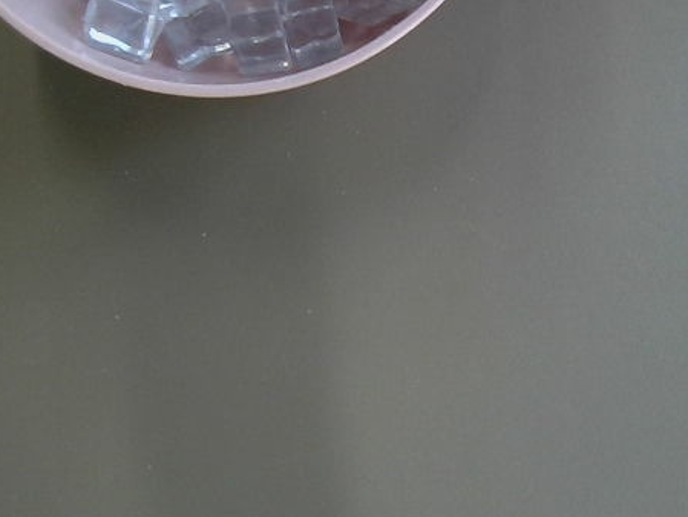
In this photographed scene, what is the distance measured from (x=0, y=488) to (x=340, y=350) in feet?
0.55

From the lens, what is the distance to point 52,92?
31.7 cm

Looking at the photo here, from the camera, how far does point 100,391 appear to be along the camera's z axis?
32.9 cm

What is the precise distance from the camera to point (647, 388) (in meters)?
0.31

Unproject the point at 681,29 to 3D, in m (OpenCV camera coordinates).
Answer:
(0.146, -0.099, 0.295)

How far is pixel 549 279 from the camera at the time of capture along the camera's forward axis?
0.31 metres

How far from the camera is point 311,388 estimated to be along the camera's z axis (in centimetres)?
32.2

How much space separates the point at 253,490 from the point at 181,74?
18.8cm

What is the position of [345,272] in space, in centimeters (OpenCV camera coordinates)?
(0.1, 0.6, 31.6)

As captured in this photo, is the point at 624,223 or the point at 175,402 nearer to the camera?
the point at 624,223

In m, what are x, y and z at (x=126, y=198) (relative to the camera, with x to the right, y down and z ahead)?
(-0.096, -0.027, 0.319)

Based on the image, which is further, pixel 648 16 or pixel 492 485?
pixel 492 485

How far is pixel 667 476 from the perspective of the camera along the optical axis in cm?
31.4

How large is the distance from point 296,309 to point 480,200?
0.311ft

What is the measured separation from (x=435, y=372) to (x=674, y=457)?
11.4 centimetres

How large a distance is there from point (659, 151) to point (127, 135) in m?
0.23

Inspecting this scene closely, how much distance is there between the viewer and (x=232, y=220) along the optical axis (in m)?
0.32

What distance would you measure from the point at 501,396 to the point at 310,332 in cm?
9.0

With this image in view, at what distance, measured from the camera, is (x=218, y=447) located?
32.8 centimetres

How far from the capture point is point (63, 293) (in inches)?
12.82

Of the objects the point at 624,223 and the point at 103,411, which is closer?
the point at 624,223
